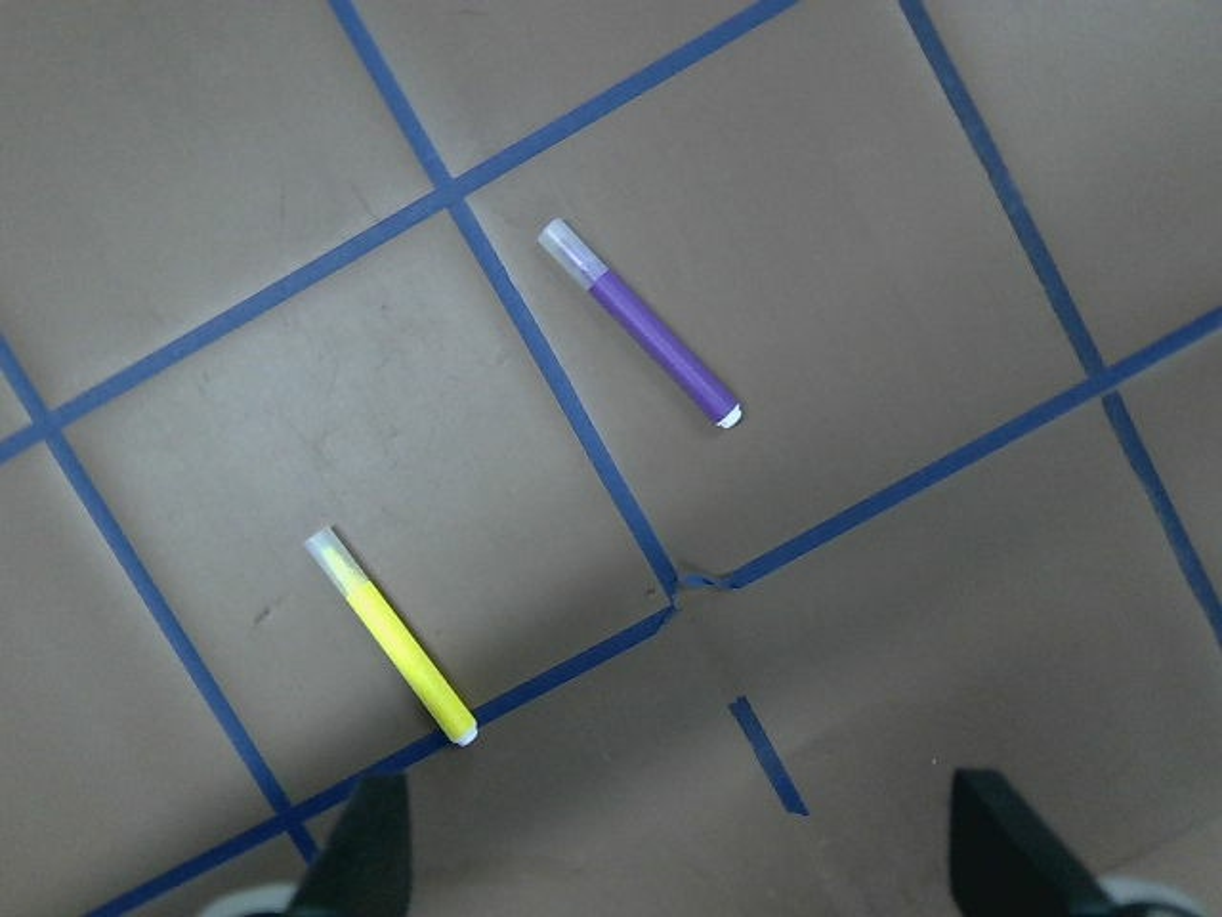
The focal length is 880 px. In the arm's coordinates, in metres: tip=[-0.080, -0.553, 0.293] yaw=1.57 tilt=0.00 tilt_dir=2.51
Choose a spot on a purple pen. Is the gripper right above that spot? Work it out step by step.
Purple pen: pixel (562, 243)
Spot straight below the gripper: (639, 516)
Offset right in the picture ≈ -0.036 m
Offset up in the picture ≈ 0.136 m
Picture right, in the arm's axes = (cos(yaw), sin(yaw)) = (cos(1.57), sin(1.57)) = (0.001, 1.000)
Picture up, in the arm's axes = (-sin(yaw), cos(yaw)) = (-1.000, 0.001)
Move = offset right · picture right + offset up · picture up = -0.036 · (0.001, 1.000) + 0.136 · (-1.000, 0.001) = (-0.136, -0.036) m
Target = tip + move = (-0.080, -0.553) + (-0.136, -0.036) = (-0.216, -0.589) m
Length of the move = √((-0.136)² + (-0.036)²) = 0.141 m
Lined up (within 0.02 m)? 0.141 ≥ 0.02, so no
